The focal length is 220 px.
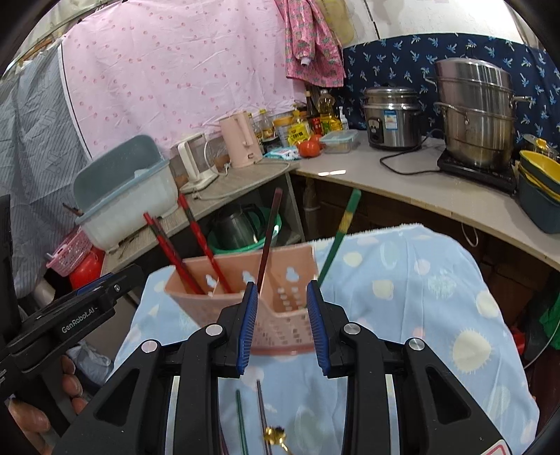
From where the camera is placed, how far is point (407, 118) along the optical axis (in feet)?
2.074

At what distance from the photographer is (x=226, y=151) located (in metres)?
0.998

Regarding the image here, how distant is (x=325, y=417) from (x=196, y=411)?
0.796ft

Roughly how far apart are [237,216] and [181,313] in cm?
53.6

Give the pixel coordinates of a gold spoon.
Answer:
(275, 436)

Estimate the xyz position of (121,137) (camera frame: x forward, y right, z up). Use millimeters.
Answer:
(666, -684, 419)

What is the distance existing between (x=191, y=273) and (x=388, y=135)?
0.812m

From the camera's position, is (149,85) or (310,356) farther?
(149,85)

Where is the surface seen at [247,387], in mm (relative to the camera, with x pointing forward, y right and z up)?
(249, -48, -213)

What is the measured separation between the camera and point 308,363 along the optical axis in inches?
10.26

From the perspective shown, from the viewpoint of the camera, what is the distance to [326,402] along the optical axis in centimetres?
20.7

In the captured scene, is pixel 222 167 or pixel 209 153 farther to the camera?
pixel 222 167

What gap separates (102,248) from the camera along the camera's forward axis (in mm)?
578

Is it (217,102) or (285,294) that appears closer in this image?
(285,294)

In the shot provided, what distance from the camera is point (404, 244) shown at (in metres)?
0.361

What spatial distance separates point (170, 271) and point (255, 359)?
348 millimetres

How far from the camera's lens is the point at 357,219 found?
83.8 cm

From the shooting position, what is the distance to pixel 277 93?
1.043 meters
